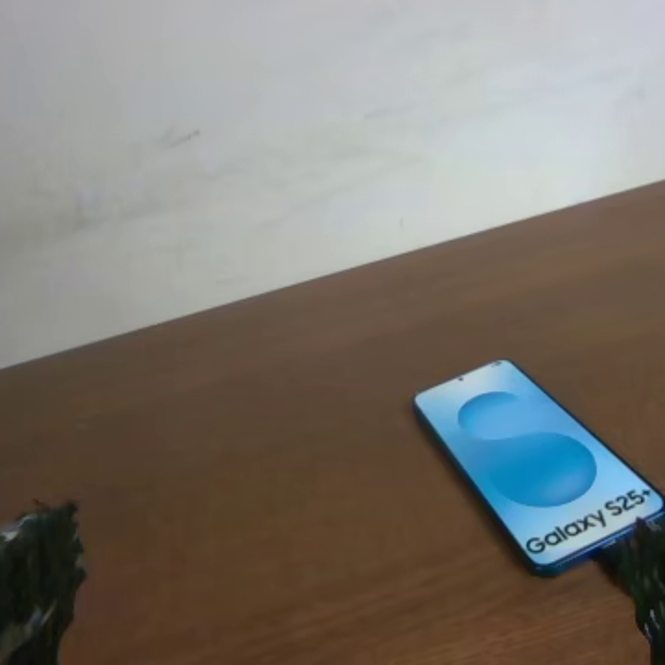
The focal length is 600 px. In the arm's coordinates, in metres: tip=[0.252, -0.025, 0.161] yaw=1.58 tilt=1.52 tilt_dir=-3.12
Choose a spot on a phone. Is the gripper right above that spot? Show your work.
Phone: at (568, 497)
Where the gripper would land: below the image
Offset right in the image: about 0.065 m
Offset up in the image: about 0.158 m
Image right, in the arm's axes = (cos(yaw), sin(yaw)) = (cos(1.58), sin(1.58)) = (-0.009, 1.000)
Image up, in the arm's axes = (-sin(yaw), cos(yaw)) = (-1.000, -0.009)
Move = offset right * image right + offset up * image up = 0.065 * (-0.009, 1.000) + 0.158 * (-1.000, -0.009) = (-0.159, 0.064) m
Goal = tip + move = (0.252, -0.025) + (-0.159, 0.064) = (0.093, 0.039) m
Distance to move = sqrt((-0.159)^2 + 0.064^2) = 0.171 m
Lined up (within 0.02 m)? 0.171 >= 0.02, so no
